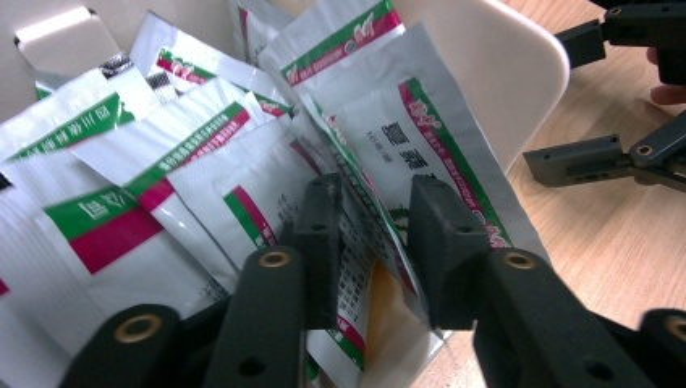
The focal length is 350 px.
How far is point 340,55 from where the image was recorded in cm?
9.5

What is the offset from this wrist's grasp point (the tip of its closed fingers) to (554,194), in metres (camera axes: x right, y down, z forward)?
(0.102, -0.007, 0.071)

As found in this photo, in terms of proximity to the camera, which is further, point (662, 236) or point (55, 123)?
point (662, 236)

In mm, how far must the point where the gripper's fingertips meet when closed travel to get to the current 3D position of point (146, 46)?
108

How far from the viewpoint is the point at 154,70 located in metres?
0.137

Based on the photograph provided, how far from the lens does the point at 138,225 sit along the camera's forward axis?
7.0cm

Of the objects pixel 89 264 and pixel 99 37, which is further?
pixel 99 37

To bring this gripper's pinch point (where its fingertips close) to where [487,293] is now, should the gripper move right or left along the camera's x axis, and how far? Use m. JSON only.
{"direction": "right", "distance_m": 0.018}

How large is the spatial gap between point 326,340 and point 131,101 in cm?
10.1

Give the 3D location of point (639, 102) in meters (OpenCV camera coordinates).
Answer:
(0.190, -0.059, 0.223)

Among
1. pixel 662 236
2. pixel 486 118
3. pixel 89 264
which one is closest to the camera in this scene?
pixel 89 264

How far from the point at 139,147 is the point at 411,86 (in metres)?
0.063

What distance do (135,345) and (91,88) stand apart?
4.08 inches

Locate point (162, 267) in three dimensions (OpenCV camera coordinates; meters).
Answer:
(-0.037, 0.015, 0.071)

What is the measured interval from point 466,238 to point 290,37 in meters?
0.078

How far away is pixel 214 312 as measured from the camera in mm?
62

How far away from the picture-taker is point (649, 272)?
0.167 m

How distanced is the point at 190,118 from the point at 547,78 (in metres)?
0.083

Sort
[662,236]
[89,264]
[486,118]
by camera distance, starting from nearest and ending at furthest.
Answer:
[89,264] < [486,118] < [662,236]

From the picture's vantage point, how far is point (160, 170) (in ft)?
0.239

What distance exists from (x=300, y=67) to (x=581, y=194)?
0.166 m

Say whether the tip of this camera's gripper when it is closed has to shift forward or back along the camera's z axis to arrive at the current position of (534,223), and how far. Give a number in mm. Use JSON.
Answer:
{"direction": "forward", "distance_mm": 62}

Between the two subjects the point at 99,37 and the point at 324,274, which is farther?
the point at 99,37

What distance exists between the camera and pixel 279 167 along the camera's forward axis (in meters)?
0.093

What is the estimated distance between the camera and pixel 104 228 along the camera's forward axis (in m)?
0.065

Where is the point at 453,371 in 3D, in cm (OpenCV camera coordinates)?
(4.5, 7.2, 14.2)

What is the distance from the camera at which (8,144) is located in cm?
11.3
